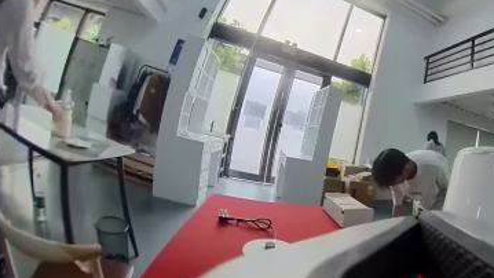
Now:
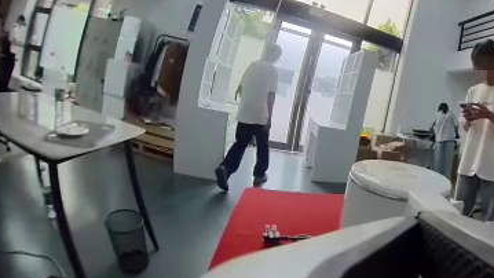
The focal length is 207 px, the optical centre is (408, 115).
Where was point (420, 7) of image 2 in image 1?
[387, 43]
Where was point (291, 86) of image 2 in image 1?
[263, 119]
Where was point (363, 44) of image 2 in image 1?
[333, 80]
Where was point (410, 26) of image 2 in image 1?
[378, 62]
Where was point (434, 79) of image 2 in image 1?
[401, 110]
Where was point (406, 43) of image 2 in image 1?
[374, 77]
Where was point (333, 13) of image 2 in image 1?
[305, 50]
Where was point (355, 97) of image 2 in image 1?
[322, 129]
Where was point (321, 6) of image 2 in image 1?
[293, 44]
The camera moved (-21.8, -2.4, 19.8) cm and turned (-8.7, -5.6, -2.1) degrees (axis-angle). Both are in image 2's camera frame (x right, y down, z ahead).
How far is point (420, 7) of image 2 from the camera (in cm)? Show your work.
In image 1: (387, 43)
Lens distortion: too large to triangulate
Depth by eye: about 372.6 cm
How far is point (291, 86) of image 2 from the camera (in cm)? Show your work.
In image 1: (263, 119)
Lens distortion: too large to triangulate
Depth by eye: about 305.5 cm
